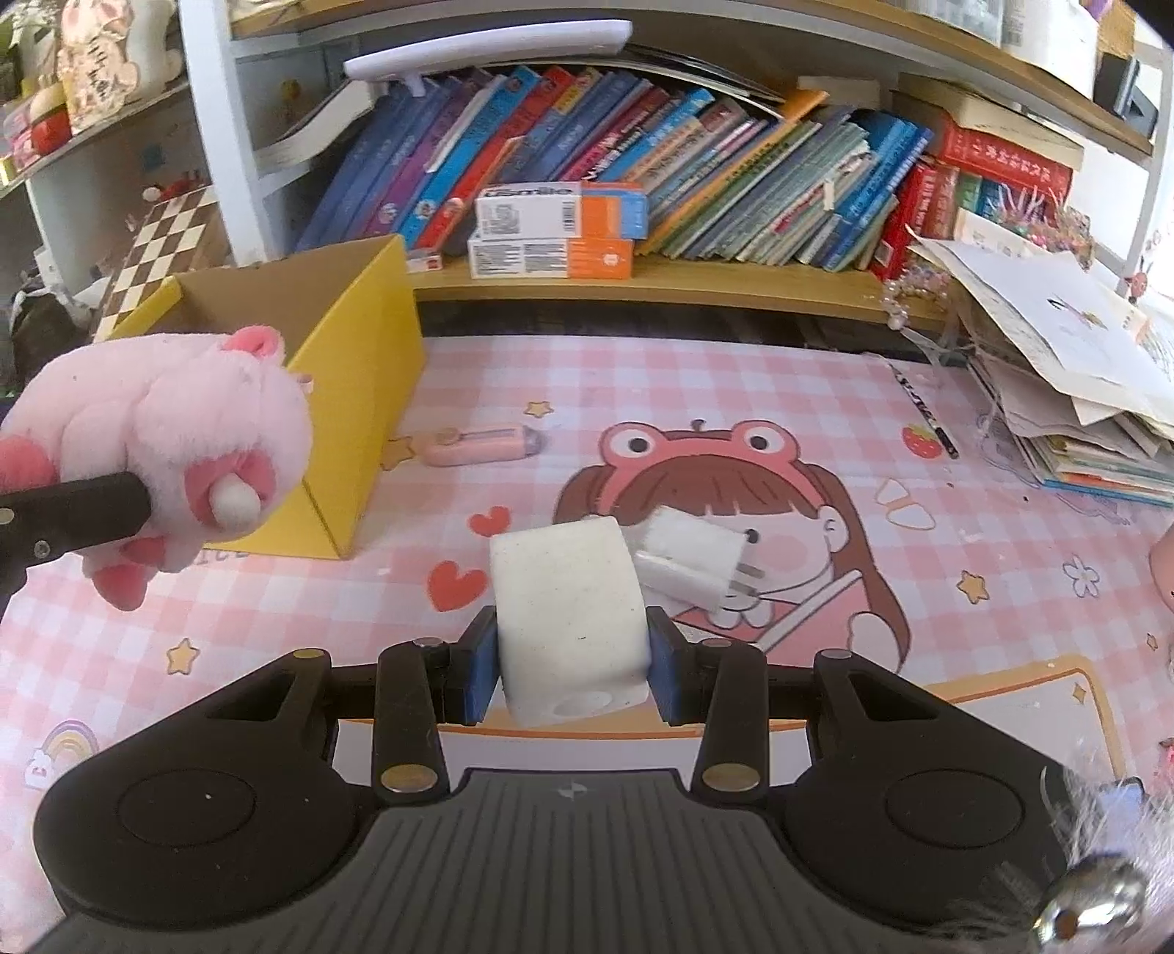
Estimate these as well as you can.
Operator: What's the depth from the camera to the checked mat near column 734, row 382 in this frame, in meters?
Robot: 0.42 meters
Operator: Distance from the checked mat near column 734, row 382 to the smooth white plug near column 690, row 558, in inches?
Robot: 8 inches
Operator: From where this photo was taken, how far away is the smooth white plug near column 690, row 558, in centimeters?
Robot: 27 centimeters
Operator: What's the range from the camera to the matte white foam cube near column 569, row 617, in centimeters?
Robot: 13 centimeters
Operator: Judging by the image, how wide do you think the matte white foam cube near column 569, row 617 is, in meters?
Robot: 0.04 meters
